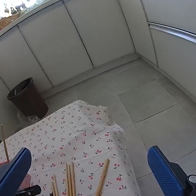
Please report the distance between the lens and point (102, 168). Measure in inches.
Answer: The camera is 14.0 inches from point (102, 168).
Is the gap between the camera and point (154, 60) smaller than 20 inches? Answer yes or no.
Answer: no
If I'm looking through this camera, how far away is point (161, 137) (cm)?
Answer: I'd estimate 64.3 centimeters.
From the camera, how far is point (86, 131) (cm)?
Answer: Around 47.6 centimeters.
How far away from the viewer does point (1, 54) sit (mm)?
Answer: Depth: 1036 millimeters.
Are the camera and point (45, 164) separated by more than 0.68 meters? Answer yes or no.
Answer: no
